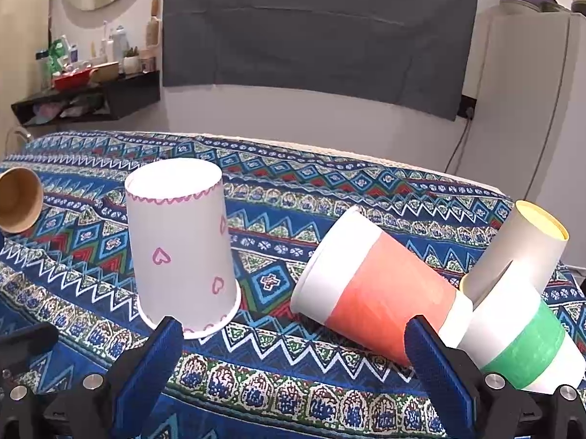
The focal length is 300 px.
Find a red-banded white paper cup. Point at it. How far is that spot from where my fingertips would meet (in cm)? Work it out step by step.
Where the fingertips would meet: pixel (292, 320), depth ≈ 12.9 cm
Red-banded white paper cup: pixel (362, 284), depth ≈ 14.4 cm
Ahead = object depth − fingertip depth = 14.4 − 12.9 = 1.5 cm
Right of the fingertips ≈ 3.5 cm
Down from the fingertips ≈ -1.4 cm
Distance = √(ahead² + right² + down²) = √(1.5² + 3.5² + (-1.4)²) = 4.1 cm
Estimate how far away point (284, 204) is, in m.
0.311
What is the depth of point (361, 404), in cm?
14.5
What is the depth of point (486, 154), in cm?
83.1
